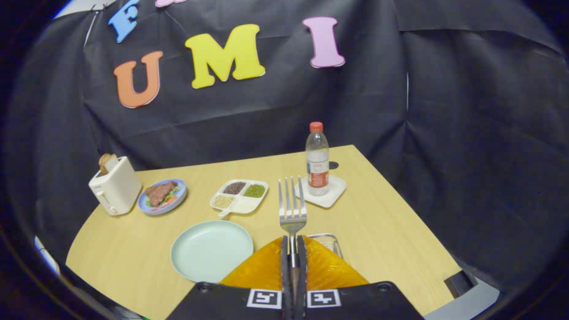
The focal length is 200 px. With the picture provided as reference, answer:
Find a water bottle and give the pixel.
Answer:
(318, 159)

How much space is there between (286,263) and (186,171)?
0.81m

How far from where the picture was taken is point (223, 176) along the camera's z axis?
28.22 inches

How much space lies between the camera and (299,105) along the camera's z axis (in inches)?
34.83

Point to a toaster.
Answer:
(114,187)

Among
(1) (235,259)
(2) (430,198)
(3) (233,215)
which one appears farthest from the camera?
(2) (430,198)

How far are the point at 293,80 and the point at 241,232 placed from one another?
742 mm

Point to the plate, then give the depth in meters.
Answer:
[212, 250], 0.387 meters

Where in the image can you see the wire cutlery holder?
(329,240)

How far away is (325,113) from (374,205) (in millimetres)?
593

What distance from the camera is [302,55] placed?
775 mm

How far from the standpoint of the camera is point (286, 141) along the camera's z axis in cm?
95.9

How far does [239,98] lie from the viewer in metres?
0.85

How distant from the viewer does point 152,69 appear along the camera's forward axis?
70.2cm

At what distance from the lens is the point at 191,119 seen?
860mm

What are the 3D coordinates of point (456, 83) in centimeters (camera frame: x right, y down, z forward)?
(68.3, -34.7, 49.0)

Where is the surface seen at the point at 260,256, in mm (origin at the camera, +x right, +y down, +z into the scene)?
(-16, 70, 109)

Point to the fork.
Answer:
(292,209)

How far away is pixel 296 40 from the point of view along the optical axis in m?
0.74

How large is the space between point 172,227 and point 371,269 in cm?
51.8

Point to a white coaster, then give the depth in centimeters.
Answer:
(330, 195), 53.3 centimeters

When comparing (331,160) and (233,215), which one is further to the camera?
(331,160)

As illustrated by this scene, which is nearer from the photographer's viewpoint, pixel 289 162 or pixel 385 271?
pixel 385 271
